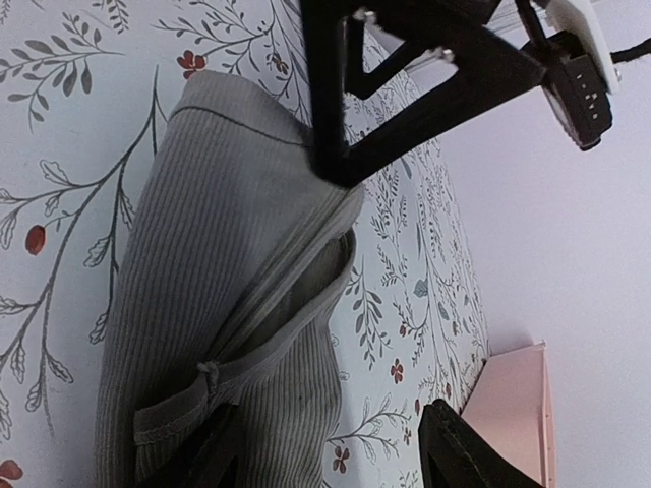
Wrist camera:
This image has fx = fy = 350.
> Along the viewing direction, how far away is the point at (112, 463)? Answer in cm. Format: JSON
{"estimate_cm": 6.7}
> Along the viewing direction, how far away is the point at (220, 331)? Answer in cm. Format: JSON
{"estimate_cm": 10.4}
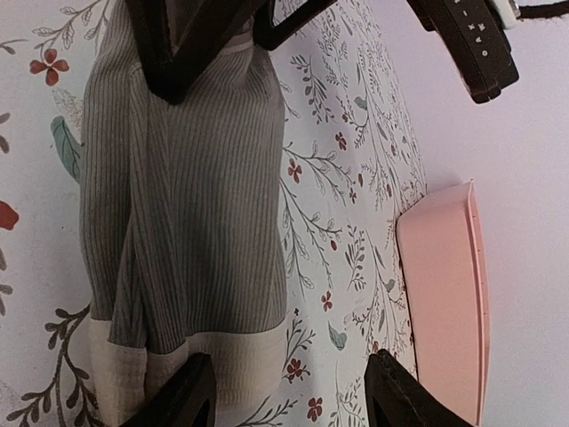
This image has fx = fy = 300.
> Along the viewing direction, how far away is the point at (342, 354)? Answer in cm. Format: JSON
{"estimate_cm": 18.8}
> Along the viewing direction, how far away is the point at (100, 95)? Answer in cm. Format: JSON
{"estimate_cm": 8.7}
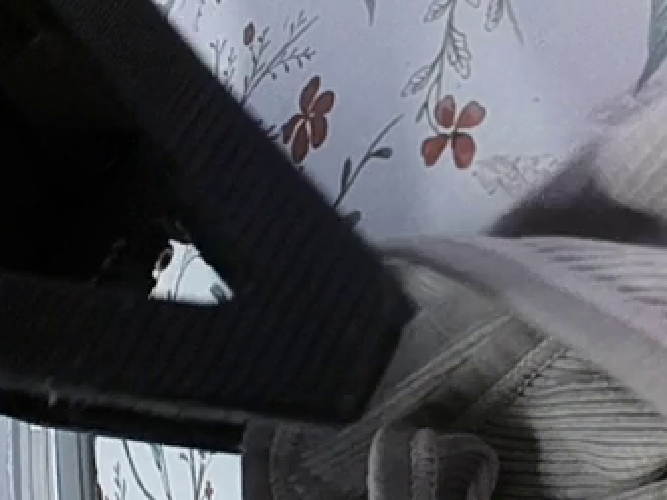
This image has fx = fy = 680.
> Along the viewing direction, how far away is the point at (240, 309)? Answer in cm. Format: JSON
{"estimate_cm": 6.3}
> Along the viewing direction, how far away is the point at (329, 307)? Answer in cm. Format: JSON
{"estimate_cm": 6.4}
